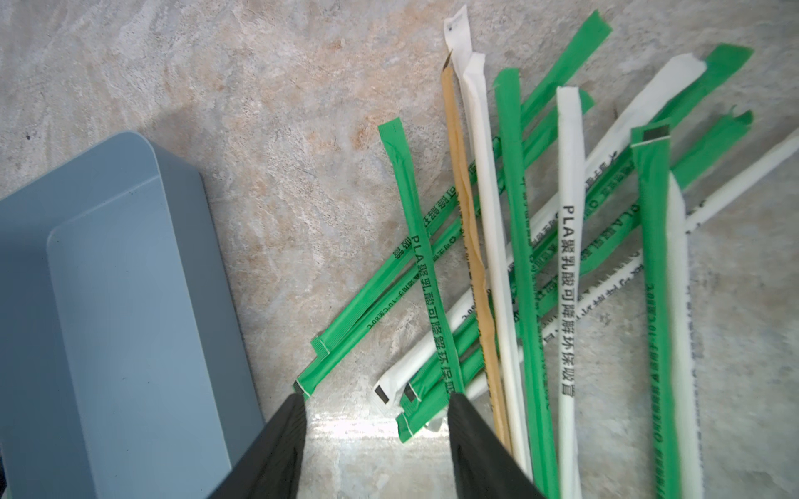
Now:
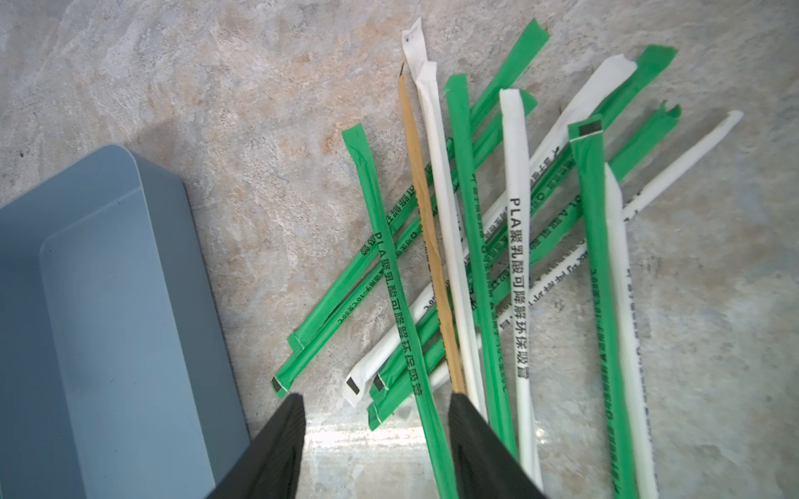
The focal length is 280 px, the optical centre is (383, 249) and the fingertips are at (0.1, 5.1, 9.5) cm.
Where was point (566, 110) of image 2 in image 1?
[626, 112]
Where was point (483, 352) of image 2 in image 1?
[525, 366]
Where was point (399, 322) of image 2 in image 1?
[436, 331]
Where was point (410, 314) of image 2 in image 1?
[447, 323]
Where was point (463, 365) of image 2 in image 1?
[503, 379]
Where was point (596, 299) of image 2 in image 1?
[652, 316]
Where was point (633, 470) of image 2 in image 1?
[679, 495]
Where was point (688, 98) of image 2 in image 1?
[758, 104]
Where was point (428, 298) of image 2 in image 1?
[466, 307]
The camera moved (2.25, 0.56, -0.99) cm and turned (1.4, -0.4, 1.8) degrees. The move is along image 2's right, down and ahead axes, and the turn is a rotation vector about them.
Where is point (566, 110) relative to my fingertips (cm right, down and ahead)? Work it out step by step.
In image 1: (626, 112)
Lens distortion: small
With the camera's turn undone = (626, 112) rotated by (-1.4, 0.4, -1.8) degrees = (622, 112)
Disparity in x = 622 - 566 = 56 px
Pixels from centre = 622 - 383 = 239 px
Depth = (focal length · move right - pixels from centre · move ahead) / disparity = (280 · 2.25 - 239 · (-0.99)) / 56 = (630 - (-236.61)) / 56 = 866.61 / 56 = 15.5 cm
Right of the camera ≈ 10.2 cm
Down from the camera ≈ -7.2 cm
From the fingertips = (right, down, depth) - fingertips = (10.2, -7.2, 15.5) - (0.1, 5.1, 9.5) = (10.1, -12.3, 6.0) cm
Between the fingers? no
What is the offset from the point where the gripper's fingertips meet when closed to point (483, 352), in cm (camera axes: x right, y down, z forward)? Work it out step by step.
In image 1: (525, 366)
Lens distortion: small
With the camera's turn undone = (525, 366) rotated by (-1.4, 0.4, -1.8) degrees = (533, 370)
Disparity in x = 533 - 483 = 50 px
Pixels from centre = 533 - 383 = 150 px
Depth = (focal length · move right - pixels from centre · move ahead) / disparity = (280 · 2.25 - 150 · (-0.99)) / 50 = (630 - (-148.5)) / 50 = 778.5 / 50 = 15.6 cm
Right of the camera ≈ 5.6 cm
Down from the camera ≈ 5.4 cm
From the fingertips = (right, down, depth) - fingertips = (5.6, 5.4, 15.6) - (0.1, 5.1, 9.5) = (5.5, 0.3, 6.1) cm
Between the fingers? no
